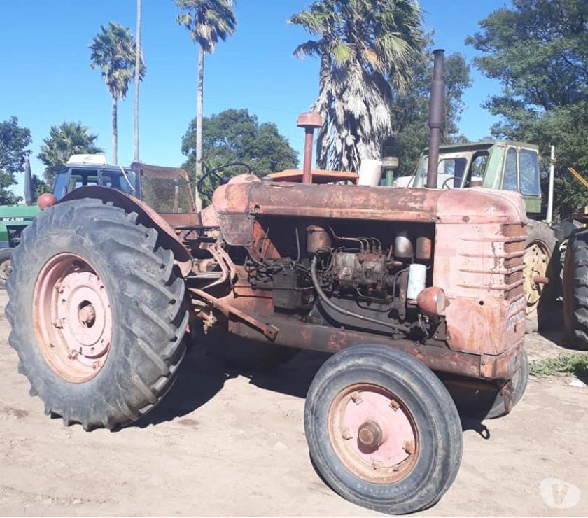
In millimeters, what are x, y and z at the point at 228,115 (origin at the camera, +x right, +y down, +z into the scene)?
(-5715, -12499, 47969)

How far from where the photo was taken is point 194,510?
2625 mm

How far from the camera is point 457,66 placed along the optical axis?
28.5m

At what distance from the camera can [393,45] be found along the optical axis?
13.7 metres

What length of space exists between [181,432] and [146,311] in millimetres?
923

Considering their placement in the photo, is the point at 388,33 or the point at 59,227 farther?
the point at 388,33

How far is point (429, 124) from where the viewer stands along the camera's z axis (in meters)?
3.22

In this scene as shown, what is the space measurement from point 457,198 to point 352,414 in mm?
1258

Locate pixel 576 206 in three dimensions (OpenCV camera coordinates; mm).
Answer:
(9246, -1730, 17984)

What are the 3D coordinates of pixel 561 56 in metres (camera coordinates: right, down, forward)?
(10.15, -7.71, 20.89)

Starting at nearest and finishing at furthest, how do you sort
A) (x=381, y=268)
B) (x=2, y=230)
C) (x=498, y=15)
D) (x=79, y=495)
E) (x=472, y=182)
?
(x=79, y=495), (x=381, y=268), (x=472, y=182), (x=2, y=230), (x=498, y=15)

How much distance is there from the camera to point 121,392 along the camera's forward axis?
10.4ft

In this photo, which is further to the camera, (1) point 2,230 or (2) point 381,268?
(1) point 2,230

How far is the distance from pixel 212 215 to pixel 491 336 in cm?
271

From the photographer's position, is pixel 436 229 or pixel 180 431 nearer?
pixel 436 229

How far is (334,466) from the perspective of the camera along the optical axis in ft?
9.27

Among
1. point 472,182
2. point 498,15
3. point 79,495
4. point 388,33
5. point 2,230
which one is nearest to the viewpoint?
point 79,495

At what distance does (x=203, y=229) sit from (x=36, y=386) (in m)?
1.72

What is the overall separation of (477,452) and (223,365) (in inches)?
89.8

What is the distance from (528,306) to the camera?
6.88 m

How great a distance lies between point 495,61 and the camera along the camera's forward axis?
21.5 m

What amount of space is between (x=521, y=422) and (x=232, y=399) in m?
2.12

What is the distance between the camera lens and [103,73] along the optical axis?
1121 inches
